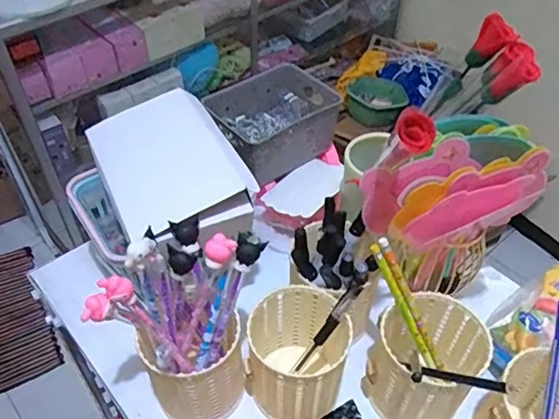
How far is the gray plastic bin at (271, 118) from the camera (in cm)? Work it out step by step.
Opposite edges: (231, 144), (333, 89)
Physical size ~ 14.2 cm
Size in the image = sqrt((333 - 231)**2 + (144 - 89)**2) = 116 px
Focal length ~ 530 px
Distance = focal length * physical size / size in the image = 530 * 14.2 / 116 = 64.9 cm
